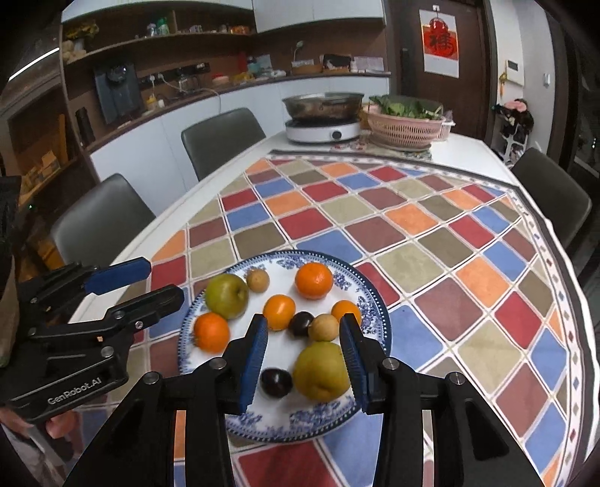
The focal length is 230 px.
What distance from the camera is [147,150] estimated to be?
0.76m

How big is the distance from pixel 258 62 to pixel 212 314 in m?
2.37

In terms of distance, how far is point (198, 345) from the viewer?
19.8 cm

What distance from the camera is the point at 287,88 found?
150.0 centimetres

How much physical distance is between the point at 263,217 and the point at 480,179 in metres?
0.53

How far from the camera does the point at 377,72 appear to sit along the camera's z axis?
4.341 feet

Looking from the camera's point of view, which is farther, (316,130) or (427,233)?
(316,130)

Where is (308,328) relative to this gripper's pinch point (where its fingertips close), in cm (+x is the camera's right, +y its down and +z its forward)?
(0.3, 2.5, 6.8)

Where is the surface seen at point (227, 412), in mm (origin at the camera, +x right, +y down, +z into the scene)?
(-26, 53, 64)

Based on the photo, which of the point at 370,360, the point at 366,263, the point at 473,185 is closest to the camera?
the point at 370,360

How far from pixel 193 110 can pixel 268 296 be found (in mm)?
1161

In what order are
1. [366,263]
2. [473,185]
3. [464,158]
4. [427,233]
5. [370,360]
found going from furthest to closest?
[464,158] → [473,185] → [427,233] → [366,263] → [370,360]

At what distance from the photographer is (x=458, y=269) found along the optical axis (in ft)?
0.82

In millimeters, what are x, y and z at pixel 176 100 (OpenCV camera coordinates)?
(-813, -1015, 1057)

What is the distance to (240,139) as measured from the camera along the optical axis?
0.81 metres

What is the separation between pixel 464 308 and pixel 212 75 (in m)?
1.99

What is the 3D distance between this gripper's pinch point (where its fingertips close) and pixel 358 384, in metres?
0.06

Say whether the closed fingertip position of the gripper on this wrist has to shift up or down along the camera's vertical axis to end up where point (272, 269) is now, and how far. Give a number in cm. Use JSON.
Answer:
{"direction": "up", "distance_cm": 2.3}

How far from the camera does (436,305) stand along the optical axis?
222 mm

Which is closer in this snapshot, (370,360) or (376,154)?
(370,360)

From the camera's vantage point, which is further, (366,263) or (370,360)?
(366,263)

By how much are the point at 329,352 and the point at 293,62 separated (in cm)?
221.5

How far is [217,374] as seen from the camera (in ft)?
0.23

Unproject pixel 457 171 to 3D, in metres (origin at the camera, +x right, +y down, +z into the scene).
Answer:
(0.384, -0.216, 0.453)

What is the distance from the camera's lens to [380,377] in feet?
0.24

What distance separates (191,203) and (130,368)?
37.0cm

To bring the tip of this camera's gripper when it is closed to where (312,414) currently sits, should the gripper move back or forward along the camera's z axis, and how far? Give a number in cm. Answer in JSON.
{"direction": "forward", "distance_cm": 2.6}
